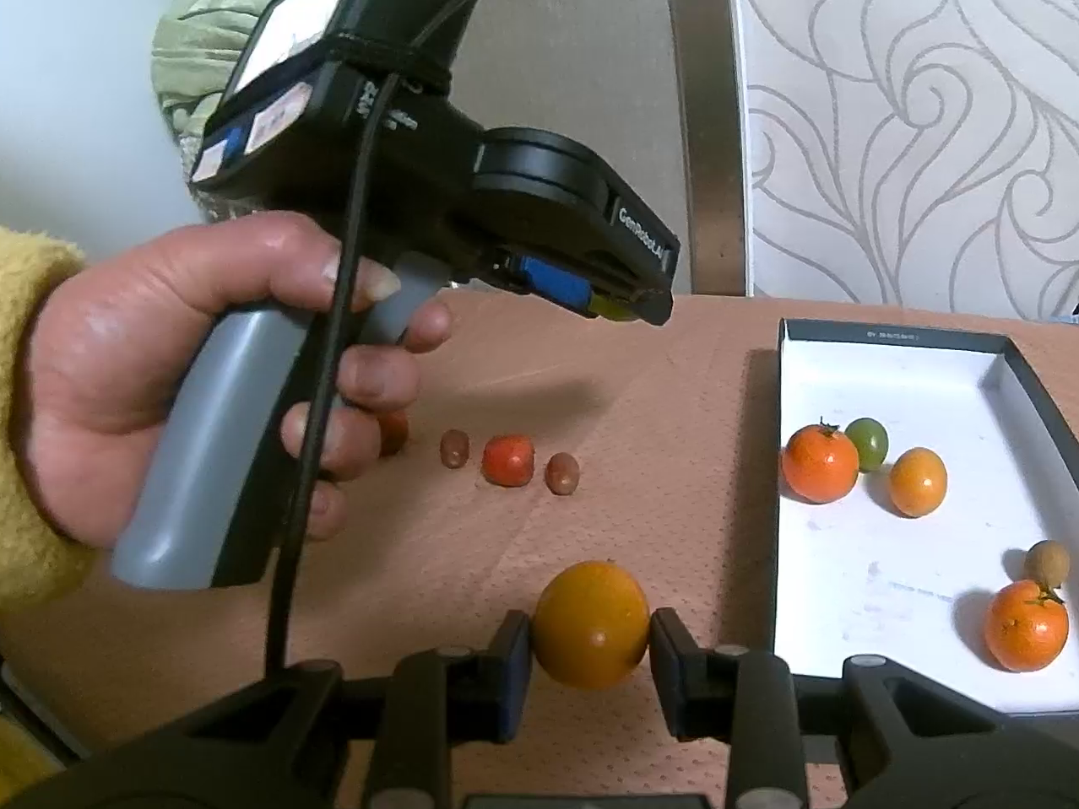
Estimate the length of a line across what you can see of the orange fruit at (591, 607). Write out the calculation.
Real size ≈ 3.0 cm
Opposite edges: (591, 561), (591, 690)
Size in pixels = 690 − 561 = 129 px
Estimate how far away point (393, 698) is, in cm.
7.9
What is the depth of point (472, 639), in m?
0.268
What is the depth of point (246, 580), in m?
0.147
